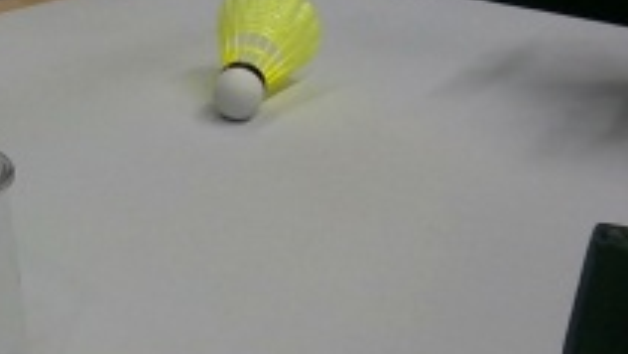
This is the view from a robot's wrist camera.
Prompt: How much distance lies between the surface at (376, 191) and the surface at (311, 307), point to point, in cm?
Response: 9.2

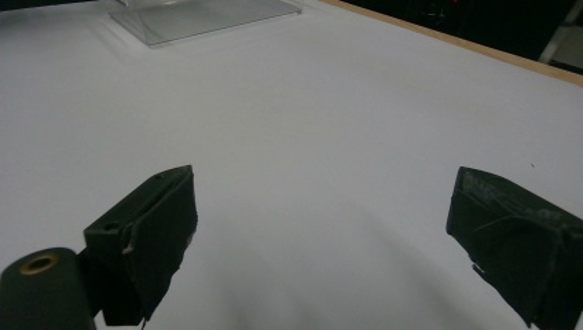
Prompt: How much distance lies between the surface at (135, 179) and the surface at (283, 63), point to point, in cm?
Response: 20.7

